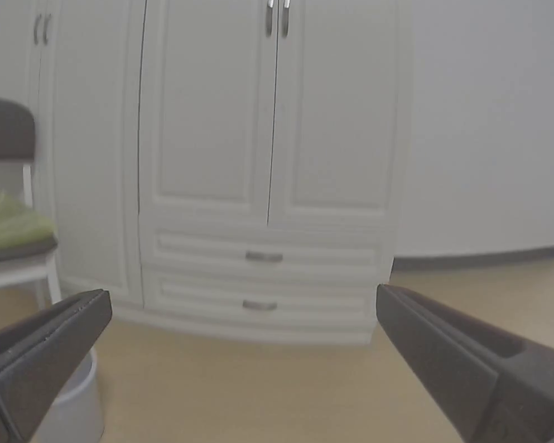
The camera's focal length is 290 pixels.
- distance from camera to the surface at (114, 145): 30.3in
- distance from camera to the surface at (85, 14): 24.5in
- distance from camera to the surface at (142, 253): 35.0in
